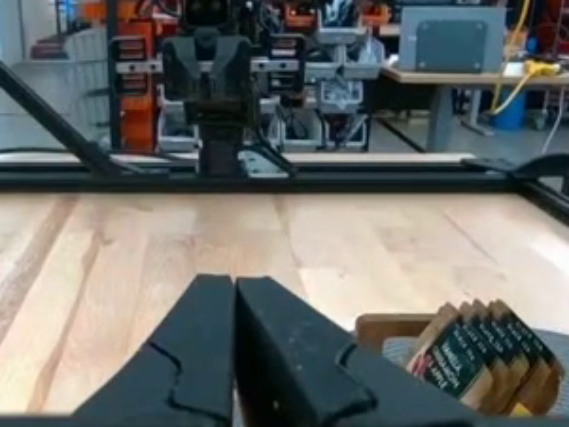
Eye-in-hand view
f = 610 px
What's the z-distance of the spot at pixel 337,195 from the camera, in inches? About 29.5 in
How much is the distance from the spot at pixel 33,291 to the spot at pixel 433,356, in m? About 0.321 m
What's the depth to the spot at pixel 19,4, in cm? About 381.0 cm
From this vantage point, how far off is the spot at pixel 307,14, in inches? About 81.6 in
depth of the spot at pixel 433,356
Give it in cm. About 33.2 cm
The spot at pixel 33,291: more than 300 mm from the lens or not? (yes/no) Yes
